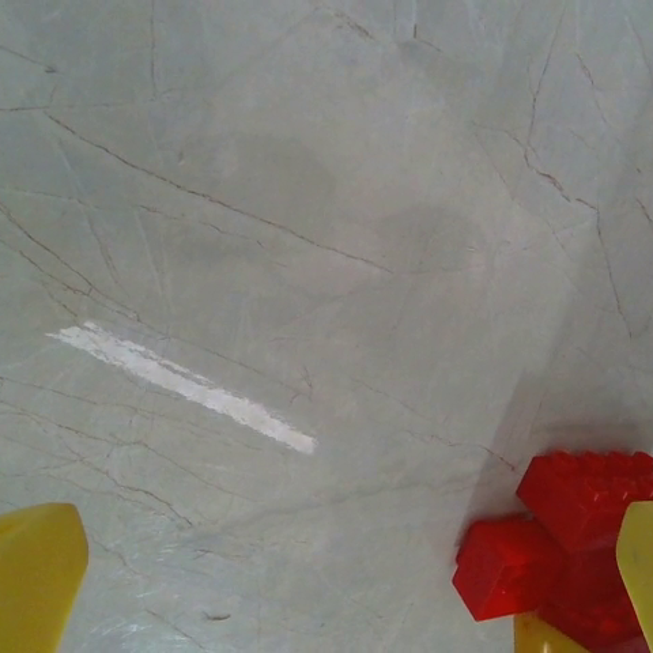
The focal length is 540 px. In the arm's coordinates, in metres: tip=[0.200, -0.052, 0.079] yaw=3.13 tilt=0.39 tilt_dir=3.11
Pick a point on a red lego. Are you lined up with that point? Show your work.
Red lego: at (510, 561)
Spot straight below the gripper: (258, 356)
Error right in the image ~ 0.082 m
Error up in the image ~ -0.093 m
Image right, in the arm's axes = (cos(yaw), sin(yaw)) = (cos(3.13), sin(3.13)) = (-1.000, 0.012)
Image up, in the arm's axes = (-sin(yaw), cos(yaw)) = (-0.012, -1.000)
Move = error right * image right + error up * image up = 0.082 * (-1.000, 0.012) + (-0.093) * (-0.012, -1.000) = (-0.081, 0.094) m
New position = tip + move = (0.200, -0.052) + (-0.081, 0.094) = (0.119, 0.042) m
Distance to move = sqrt((-0.081)**2 + 0.094**2) = 0.124 m
Lined up (within 0.02 m)? 0.124 >= 0.02, so no
